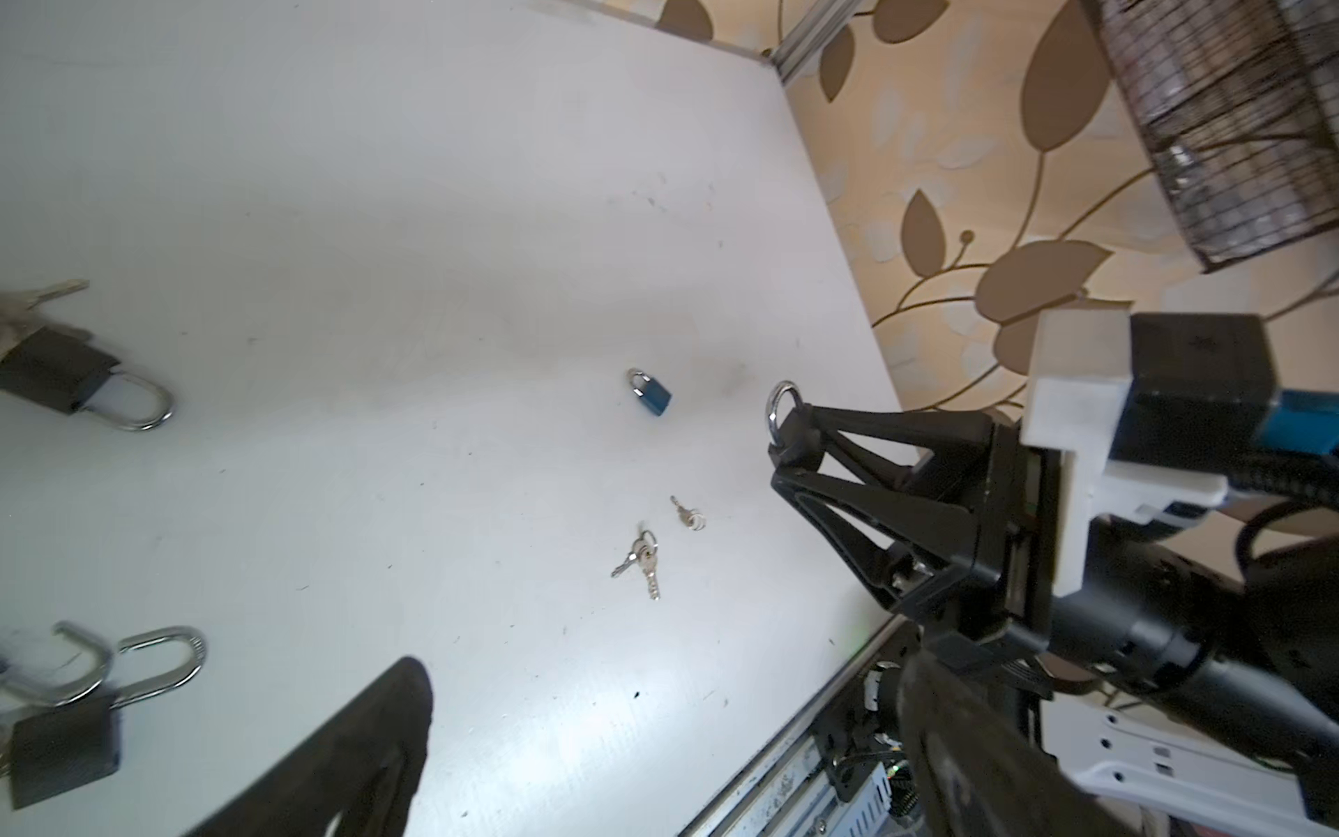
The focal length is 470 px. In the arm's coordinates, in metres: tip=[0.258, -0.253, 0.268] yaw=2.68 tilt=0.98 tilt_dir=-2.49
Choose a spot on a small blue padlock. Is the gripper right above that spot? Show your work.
Small blue padlock: pixel (653, 393)
Where the gripper would land: (435, 638)
Offset right in the picture ≈ 0.145 m
Offset up in the picture ≈ 0.185 m
Picture right, in the arm's axes = (cos(yaw), sin(yaw)) = (cos(2.68), sin(2.68)) = (-0.895, 0.445)
Picture up, in the arm's axes = (-sin(yaw), cos(yaw)) = (-0.445, -0.895)
Move = offset right · picture right + offset up · picture up = 0.145 · (-0.895, 0.445) + 0.185 · (-0.445, -0.895) = (-0.212, -0.101) m
Target = tip + move = (0.258, -0.253) + (-0.212, -0.101) = (0.046, -0.354) m
Distance to move = √((-0.212)² + (-0.101)²) = 0.235 m
Lined up (within 0.02 m)? 0.235 ≥ 0.02, so no
